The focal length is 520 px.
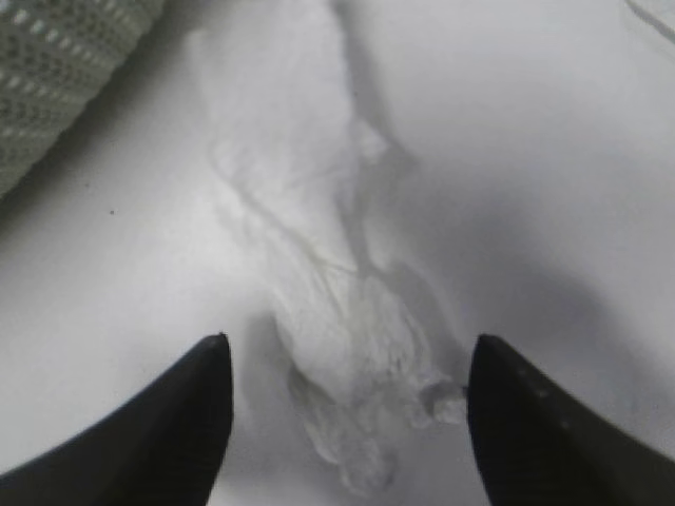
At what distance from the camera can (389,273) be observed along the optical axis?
0.138 meters

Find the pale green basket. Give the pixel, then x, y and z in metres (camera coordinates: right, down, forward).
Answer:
(53,73), at (-0.058, -0.033, 0.105)

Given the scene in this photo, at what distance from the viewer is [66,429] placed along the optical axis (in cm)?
13.8

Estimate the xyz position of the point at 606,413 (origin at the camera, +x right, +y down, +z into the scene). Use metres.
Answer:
(0.071, 0.047, 0.139)

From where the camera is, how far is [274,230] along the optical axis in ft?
0.440

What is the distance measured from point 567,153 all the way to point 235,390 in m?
0.107

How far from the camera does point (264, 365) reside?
138 mm

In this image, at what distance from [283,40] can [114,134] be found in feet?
0.165

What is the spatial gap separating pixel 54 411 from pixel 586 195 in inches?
5.95

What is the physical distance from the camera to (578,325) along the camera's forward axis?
0.137 m

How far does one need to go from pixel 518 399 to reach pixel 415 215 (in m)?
0.058

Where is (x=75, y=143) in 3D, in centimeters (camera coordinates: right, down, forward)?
(-6.9, -2.5, 13.6)

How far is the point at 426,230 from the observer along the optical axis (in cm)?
13.7

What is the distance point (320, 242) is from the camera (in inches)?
5.31

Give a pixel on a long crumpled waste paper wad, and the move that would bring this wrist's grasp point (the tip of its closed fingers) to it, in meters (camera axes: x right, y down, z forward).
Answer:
(339,305), offset (-0.003, -0.015, 0.013)

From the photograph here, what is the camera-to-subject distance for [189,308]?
0.451 ft
